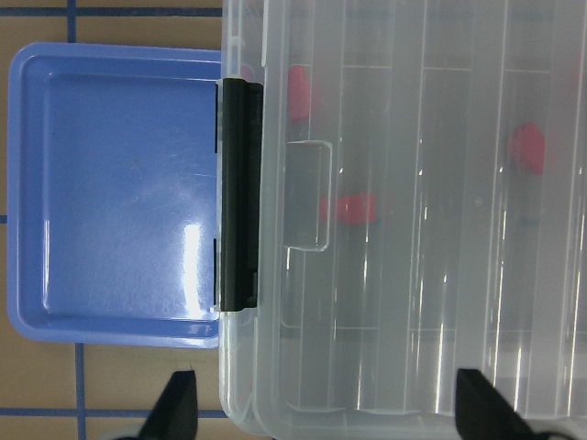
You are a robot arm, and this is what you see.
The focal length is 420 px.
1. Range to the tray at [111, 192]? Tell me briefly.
Estimated at 49.2 cm.
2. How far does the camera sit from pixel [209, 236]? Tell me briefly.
Roughly 49.4 cm.
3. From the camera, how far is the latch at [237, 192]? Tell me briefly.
Roughly 32.0 cm.
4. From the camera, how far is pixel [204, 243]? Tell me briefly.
I'd say 49.6 cm.
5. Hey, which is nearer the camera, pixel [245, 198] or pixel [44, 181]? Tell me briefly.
That's pixel [245, 198].
